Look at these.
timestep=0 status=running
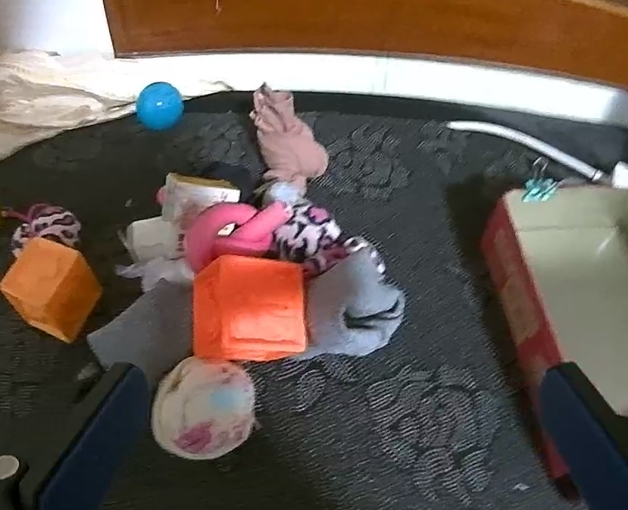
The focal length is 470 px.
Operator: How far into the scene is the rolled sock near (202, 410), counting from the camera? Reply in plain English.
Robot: Around 10.0 in.
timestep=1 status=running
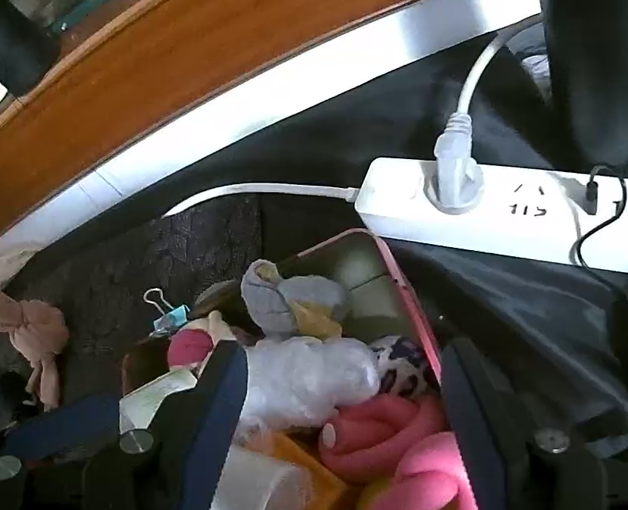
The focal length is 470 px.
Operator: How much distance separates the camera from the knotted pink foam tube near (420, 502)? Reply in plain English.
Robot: Around 5.7 in.
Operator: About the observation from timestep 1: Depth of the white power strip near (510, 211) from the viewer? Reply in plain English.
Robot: Roughly 9.5 in from the viewpoint.
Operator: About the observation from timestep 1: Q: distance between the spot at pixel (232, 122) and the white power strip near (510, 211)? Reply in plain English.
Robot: Somewhere around 10.8 in.
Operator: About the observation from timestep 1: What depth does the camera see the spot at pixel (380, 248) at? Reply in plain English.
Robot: The camera is 9.1 in from the spot at pixel (380, 248).
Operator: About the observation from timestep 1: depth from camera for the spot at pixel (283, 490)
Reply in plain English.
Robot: It's about 6.5 in away.
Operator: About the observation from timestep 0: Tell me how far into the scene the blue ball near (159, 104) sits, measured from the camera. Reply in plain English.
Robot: Maybe 18.1 in.
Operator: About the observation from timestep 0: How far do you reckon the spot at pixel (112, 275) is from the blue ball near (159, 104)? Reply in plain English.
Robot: They're about 7.8 in apart.
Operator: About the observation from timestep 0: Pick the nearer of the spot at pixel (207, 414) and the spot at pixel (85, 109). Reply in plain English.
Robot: The closer one is the spot at pixel (207, 414).
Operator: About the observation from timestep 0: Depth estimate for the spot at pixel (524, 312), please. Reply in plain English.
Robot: It's 12.1 in away.
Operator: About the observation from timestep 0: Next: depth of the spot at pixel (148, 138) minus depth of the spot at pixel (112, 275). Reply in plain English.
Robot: 4.2 in, approximately.
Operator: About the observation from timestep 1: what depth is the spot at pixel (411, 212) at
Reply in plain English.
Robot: 10.7 in from the camera.
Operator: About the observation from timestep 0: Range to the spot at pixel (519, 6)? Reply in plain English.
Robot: 16.6 in, roughly.
